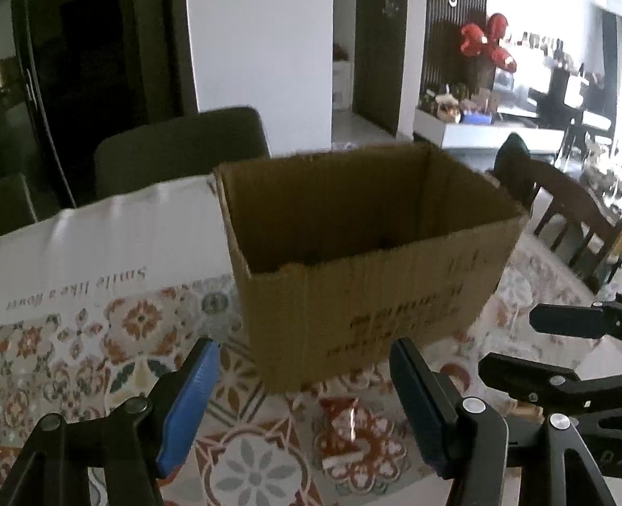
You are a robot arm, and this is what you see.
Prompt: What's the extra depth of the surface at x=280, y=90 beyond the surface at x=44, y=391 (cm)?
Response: 99.9 cm

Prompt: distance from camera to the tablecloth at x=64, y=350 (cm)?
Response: 28.0 cm

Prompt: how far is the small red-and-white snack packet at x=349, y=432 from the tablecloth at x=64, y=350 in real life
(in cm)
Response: 32.7 cm

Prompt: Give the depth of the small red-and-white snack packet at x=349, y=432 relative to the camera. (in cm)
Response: 22.0 cm

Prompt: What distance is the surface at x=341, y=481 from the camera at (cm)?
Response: 20.3 cm

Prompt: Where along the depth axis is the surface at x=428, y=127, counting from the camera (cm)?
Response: 221.9 cm

